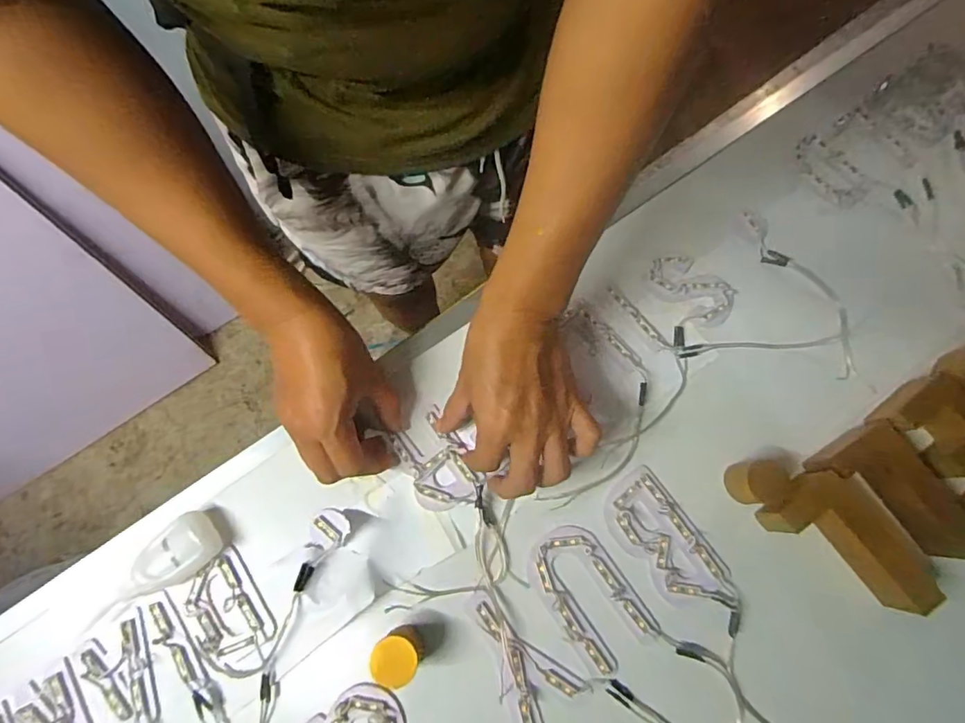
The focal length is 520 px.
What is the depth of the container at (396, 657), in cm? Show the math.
Endpoints: (397, 627), (396, 689)
Actual size ≈ 4.6 cm
Size in the image = sqrt((397 - 396)^2 + (689 - 627)^2) = 62 px
Distance from the camera = focal length * actual size / size in the image = 520 * 4.6 / 62 = 38.6 cm
